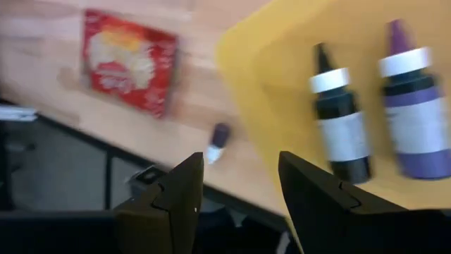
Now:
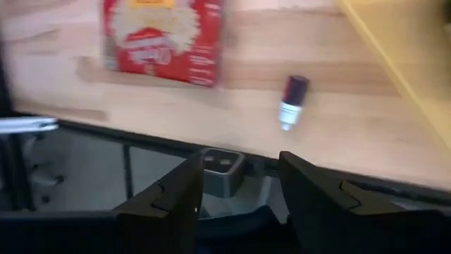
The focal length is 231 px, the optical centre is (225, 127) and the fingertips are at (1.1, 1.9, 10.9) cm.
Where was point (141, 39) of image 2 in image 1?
[109, 70]
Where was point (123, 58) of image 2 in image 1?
[95, 79]
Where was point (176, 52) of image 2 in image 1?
[135, 87]
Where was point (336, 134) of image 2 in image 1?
[247, 173]
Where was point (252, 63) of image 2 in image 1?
[192, 105]
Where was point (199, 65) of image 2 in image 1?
[151, 100]
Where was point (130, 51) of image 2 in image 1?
[100, 75]
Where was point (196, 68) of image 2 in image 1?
[150, 102]
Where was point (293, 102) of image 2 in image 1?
[216, 144]
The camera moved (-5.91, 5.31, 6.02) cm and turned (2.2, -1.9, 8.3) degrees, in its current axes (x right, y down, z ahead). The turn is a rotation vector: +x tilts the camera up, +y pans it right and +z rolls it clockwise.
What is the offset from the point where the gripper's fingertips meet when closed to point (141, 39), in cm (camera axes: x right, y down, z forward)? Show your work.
In image 1: (109, 70)
Lens distortion: small
Corrected for the turn = (109, 70) rotated by (-2.2, 1.9, -8.3) degrees = (113, 96)
Shift in y = 96 - 39 = 57 px
Pixels from centre = 96 - 127 = -31 px
Depth = (focal length * move down - pixels from centre * move ahead) / shift = (231 * 5.31 - (-31) * 6.02) / 57 = (1226.61 - (-186.62)) / 57 = 1413.23 / 57 = 24.8 cm
Right of the camera = (x - centre x) * depth / focal length = (141 - 225) * 24.8 / 231 = -9.0 cm
Down from the camera = (y - centre y) * depth / focal length = (39 - 127) * 24.8 / 231 = -9.4 cm
From the fingertips = (right, down, depth) - fingertips = (-9.0, -9.4, 24.8) - (1.1, 1.9, 10.9) = (-10.1, -11.3, 13.9) cm
Would the fingertips close on that exact spot? no
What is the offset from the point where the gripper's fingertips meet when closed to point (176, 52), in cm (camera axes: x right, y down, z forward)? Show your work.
In image 1: (135, 87)
Lens distortion: small
Corrected for the turn = (135, 87) rotated by (-2.2, 1.9, -8.3) degrees = (140, 109)
Shift in y = 109 - 52 = 57 px
Pixels from centre = 109 - 127 = -18 px
Depth = (focal length * move down - pixels from centre * move ahead) / shift = (231 * 5.31 - (-18) * 6.02) / 57 = (1226.61 - (-108.36)) / 57 = 1334.97 / 57 = 23.4 cm
Right of the camera = (x - centre x) * depth / focal length = (176 - 225) * 23.4 / 231 = -5.0 cm
Down from the camera = (y - centre y) * depth / focal length = (52 - 127) * 23.4 / 231 = -7.6 cm
From the fingertips = (right, down, depth) - fingertips = (-5.0, -7.6, 23.4) - (1.1, 1.9, 10.9) = (-6.1, -9.5, 12.5) cm
Would the fingertips close on that exact spot? no
